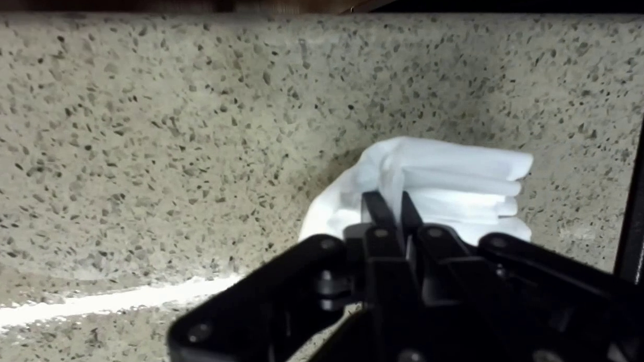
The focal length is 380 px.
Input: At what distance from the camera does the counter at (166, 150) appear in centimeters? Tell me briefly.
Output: Roughly 18.0 centimeters.
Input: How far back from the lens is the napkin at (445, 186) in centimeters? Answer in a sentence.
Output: I'd say 17.0 centimeters.
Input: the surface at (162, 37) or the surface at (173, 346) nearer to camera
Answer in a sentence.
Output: Pretty sure it's the surface at (173, 346).
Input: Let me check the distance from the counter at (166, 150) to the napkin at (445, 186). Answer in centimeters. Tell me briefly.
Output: 12.9 centimeters or so.
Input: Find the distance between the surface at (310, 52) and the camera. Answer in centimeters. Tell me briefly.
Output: Depth: 18.5 centimeters.
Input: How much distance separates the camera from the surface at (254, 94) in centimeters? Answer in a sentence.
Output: It's about 18.3 centimeters away.
